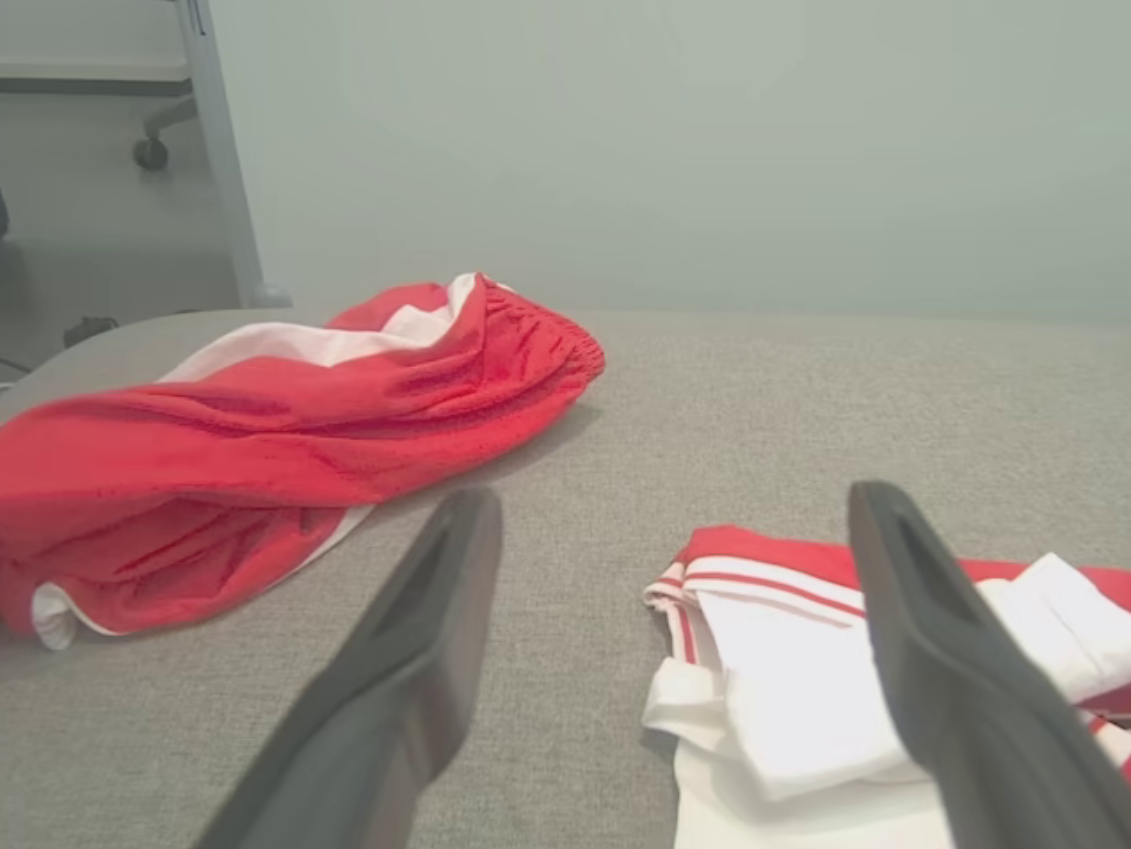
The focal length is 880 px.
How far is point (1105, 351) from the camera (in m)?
0.523
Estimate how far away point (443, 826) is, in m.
0.248
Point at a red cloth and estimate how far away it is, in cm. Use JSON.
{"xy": [157, 493], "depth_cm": 27.7}
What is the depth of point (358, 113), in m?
0.779
